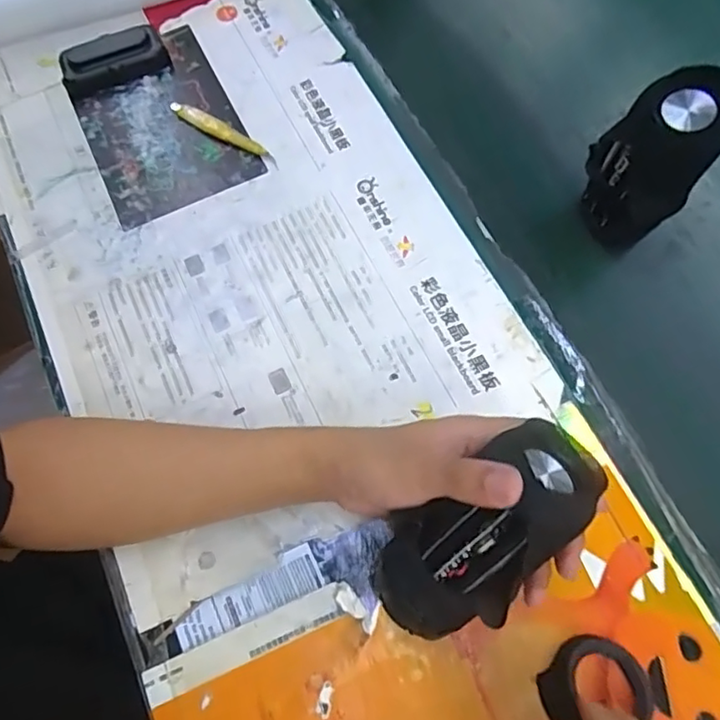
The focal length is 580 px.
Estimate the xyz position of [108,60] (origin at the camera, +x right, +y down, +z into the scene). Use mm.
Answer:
(-255, -303, 558)

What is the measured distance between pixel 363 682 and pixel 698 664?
223 millimetres

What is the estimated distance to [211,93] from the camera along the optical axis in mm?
571

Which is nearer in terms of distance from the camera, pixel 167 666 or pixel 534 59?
pixel 167 666

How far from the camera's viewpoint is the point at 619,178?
0.47m

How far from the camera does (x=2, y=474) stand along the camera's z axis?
14.17 inches

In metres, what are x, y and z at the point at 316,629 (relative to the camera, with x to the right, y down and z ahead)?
(-0.032, 0.188, 0.414)

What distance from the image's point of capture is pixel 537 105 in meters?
0.69

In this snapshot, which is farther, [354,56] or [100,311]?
[354,56]

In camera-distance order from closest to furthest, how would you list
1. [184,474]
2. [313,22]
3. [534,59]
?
[184,474]
[313,22]
[534,59]

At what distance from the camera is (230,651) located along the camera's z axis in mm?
407

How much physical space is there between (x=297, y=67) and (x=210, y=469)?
420 mm

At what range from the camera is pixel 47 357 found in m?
0.48

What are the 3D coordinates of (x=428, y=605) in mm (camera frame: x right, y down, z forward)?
(40, 149, 367)

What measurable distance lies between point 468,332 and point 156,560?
30.4cm

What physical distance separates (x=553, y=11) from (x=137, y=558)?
2.214 feet

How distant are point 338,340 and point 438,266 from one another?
11.1cm

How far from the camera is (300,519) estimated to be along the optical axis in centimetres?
43.5

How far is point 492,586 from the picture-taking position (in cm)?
34.0

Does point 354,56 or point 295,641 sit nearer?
point 295,641

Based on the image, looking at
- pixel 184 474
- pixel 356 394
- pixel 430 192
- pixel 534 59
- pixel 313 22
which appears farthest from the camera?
pixel 534 59

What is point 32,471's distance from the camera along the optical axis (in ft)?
1.21

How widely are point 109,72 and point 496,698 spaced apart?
2.107 ft
